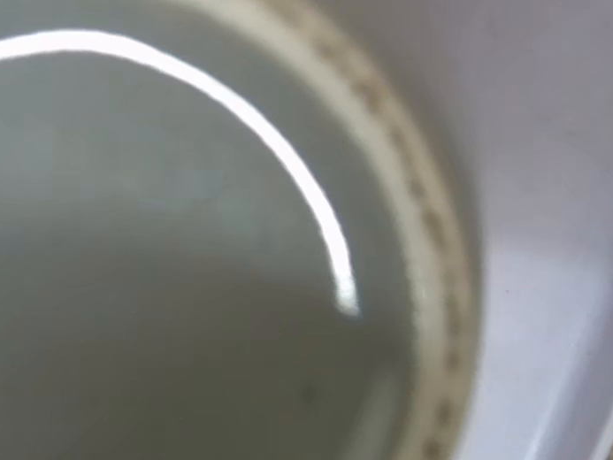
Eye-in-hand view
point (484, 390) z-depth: 0.161 m
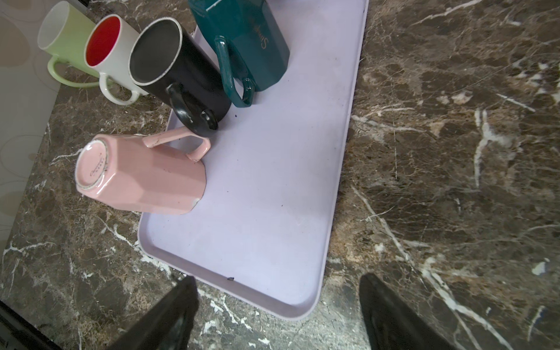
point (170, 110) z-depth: 0.334 m
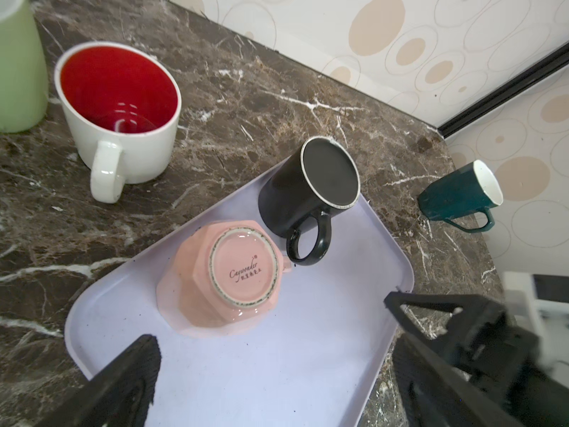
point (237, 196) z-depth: 0.291 m
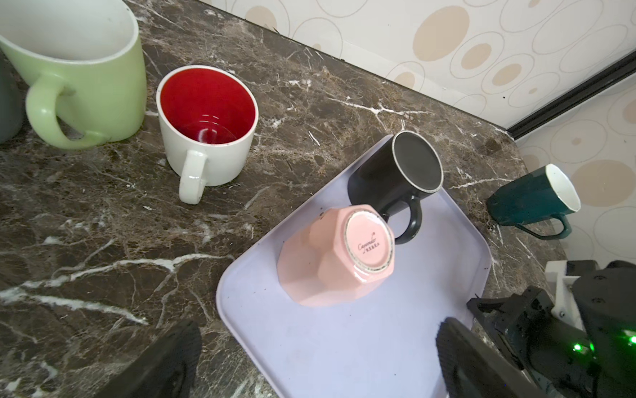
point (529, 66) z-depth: 0.551 m
